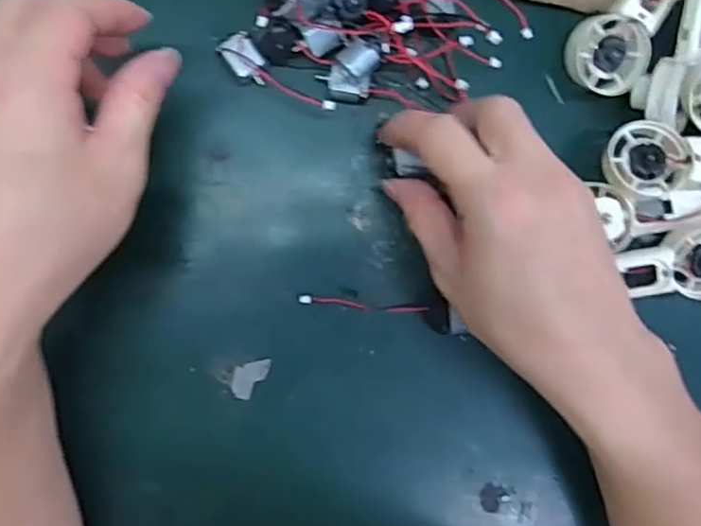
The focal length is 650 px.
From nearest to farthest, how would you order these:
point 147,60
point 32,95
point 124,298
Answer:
point 32,95
point 147,60
point 124,298

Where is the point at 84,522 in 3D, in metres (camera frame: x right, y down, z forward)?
(-0.124, 0.119, 0.318)

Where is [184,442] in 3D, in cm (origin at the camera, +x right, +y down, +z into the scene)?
(-8.2, 8.7, 33.4)

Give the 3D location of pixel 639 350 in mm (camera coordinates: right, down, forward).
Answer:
(120, 35, 276)

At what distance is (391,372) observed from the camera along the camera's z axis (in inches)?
13.67

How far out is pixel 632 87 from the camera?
0.337 m

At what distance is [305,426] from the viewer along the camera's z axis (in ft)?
1.118

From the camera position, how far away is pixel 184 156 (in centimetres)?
33.1

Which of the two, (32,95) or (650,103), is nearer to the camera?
(32,95)

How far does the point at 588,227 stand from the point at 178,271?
0.653 ft

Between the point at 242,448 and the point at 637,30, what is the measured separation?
0.293 meters

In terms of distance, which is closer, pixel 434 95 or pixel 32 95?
pixel 32 95

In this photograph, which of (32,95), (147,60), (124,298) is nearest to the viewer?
(32,95)

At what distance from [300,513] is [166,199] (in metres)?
0.172

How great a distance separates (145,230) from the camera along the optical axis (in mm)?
329

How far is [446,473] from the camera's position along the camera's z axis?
35.4cm

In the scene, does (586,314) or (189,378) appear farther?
(189,378)

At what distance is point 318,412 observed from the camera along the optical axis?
1.121 feet

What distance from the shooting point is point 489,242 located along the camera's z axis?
263 mm

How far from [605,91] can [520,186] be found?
0.118m

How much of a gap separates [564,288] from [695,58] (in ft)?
0.497

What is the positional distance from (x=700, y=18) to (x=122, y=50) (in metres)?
0.278

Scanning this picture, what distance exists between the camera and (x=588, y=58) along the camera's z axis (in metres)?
0.325
